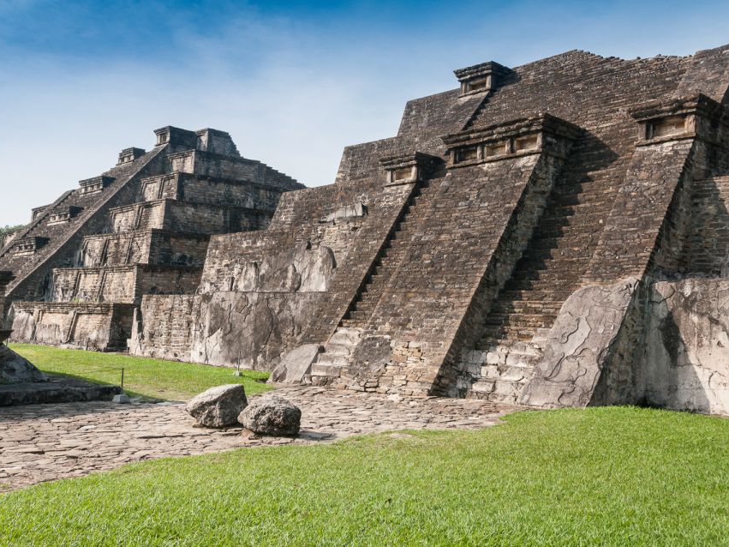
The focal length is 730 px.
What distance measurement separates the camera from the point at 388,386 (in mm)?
8790

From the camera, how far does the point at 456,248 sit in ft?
32.5

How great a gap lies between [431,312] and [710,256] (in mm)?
3306

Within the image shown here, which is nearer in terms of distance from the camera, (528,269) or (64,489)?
(64,489)

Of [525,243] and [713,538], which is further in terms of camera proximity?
[525,243]

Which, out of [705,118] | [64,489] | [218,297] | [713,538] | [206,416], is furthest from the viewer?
[218,297]

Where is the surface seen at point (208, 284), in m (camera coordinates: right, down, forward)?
(-3.36, 0.23, 15.59)

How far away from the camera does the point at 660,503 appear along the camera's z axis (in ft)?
12.6

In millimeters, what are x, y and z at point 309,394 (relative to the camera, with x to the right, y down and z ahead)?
(-667, 1472, 8800)

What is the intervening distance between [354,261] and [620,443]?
272 inches

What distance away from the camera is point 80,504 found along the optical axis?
368cm

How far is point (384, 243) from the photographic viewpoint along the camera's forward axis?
11.7m

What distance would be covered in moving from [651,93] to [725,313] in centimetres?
513

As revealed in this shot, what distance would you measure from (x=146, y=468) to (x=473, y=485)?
2079 mm

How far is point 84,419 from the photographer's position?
6787mm

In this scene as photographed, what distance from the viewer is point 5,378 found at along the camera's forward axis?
8.46 meters

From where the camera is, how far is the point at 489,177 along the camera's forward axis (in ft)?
34.7

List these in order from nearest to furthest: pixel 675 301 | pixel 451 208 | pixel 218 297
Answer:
pixel 675 301 → pixel 451 208 → pixel 218 297

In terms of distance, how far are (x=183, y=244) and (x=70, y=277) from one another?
12.3 ft

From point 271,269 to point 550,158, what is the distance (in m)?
6.12

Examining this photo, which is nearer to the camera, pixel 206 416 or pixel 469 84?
pixel 206 416

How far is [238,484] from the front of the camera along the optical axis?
413cm

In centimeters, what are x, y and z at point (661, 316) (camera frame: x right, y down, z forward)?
(309, 45, 762)
